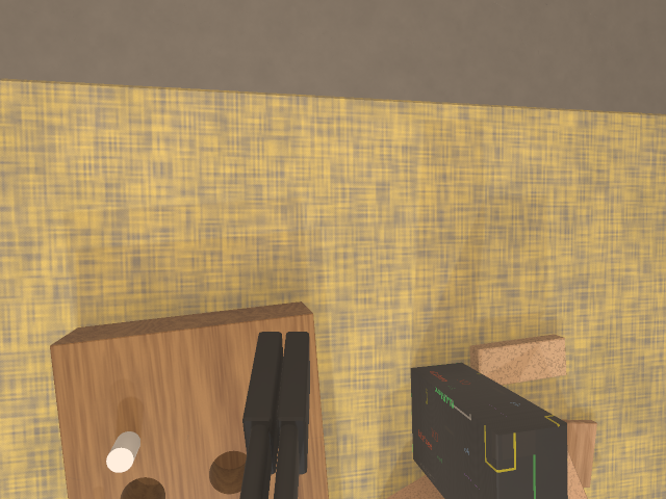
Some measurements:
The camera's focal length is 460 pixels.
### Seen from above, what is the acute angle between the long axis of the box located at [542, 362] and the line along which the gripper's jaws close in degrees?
4°

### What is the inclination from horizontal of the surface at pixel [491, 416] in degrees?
90°

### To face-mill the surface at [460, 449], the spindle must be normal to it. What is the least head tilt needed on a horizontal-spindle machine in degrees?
0°

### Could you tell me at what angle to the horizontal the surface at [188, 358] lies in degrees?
0°

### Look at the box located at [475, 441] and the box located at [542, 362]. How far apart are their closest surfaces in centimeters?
0.7cm

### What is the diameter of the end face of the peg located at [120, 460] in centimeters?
1.3cm

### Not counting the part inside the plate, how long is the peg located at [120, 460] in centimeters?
1.9cm

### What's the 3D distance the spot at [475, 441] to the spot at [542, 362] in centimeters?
12.8cm

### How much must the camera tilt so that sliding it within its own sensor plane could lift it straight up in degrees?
77°

